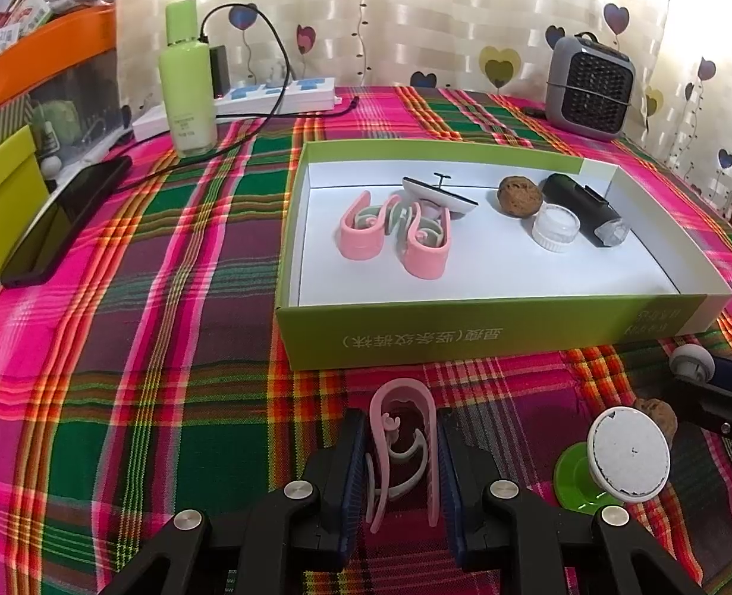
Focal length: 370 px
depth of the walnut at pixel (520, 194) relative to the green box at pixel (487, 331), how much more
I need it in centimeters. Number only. 7.8
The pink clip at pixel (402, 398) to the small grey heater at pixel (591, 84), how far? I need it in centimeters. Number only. 44.7
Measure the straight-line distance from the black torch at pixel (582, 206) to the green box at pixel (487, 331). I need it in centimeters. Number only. 14.5
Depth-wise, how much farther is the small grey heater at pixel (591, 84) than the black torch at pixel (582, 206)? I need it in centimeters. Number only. 12.1
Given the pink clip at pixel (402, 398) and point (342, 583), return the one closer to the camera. point (342, 583)
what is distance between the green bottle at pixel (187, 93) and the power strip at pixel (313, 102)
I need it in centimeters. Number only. 15.1
